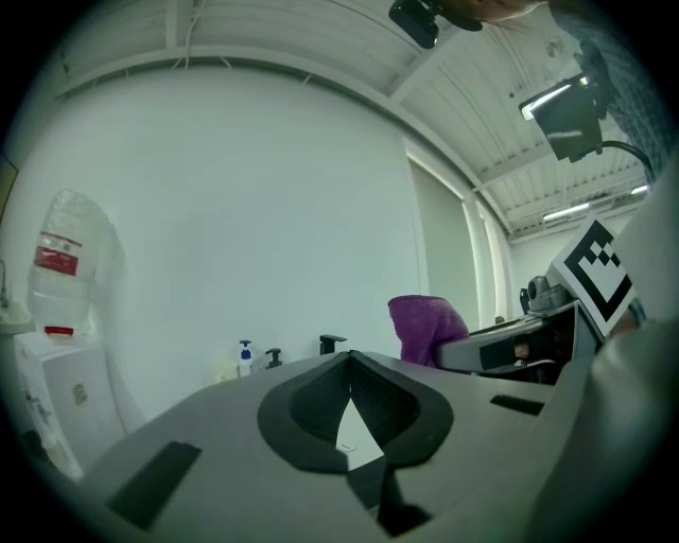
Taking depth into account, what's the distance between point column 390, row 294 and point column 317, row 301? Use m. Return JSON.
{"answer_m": 0.389}
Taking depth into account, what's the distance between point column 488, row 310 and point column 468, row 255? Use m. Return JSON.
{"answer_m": 0.961}
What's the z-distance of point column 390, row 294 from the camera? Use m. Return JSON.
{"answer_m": 0.799}
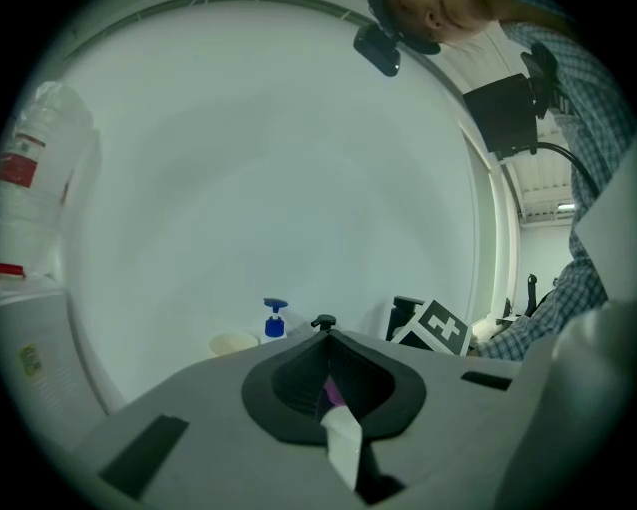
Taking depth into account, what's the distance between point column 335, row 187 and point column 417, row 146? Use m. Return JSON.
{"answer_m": 0.418}
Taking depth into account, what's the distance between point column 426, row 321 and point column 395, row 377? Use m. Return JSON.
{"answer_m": 0.101}
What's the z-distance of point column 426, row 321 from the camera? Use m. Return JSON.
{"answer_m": 0.116}
